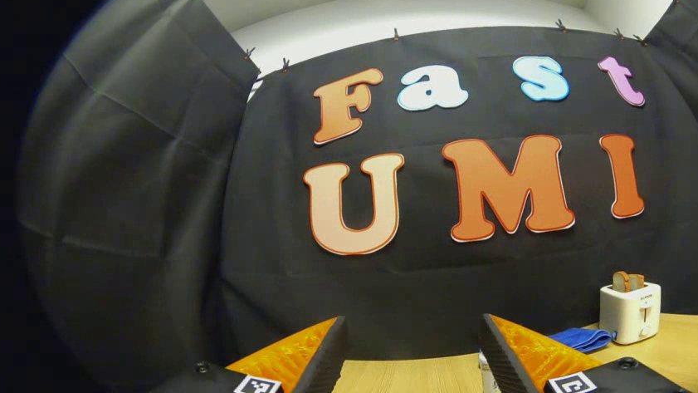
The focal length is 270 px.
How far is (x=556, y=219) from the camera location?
0.538 meters

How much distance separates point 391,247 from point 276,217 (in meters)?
0.382

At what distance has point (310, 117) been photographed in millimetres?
910

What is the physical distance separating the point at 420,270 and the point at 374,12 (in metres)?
1.520

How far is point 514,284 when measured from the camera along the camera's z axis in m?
0.550

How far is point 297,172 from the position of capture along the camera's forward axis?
0.861 meters

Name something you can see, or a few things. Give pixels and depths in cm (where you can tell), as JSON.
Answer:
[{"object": "white toaster", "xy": [631, 311]}, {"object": "folded blue cloth", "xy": [583, 340], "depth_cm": 34.9}]

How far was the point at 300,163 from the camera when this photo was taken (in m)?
0.867

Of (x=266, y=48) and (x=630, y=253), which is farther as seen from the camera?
(x=266, y=48)

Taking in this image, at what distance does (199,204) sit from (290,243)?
13.08 inches

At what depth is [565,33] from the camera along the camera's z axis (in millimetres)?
654

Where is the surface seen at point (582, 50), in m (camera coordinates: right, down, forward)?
(0.884, -0.722, 0.598)

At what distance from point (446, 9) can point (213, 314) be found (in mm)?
1832

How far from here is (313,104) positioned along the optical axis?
0.927m

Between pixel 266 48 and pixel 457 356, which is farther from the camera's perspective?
pixel 266 48

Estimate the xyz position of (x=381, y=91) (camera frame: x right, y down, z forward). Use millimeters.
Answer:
(94, -405, 837)

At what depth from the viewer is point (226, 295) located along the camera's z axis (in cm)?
74.9

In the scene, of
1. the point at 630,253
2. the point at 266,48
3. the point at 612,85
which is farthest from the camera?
the point at 266,48
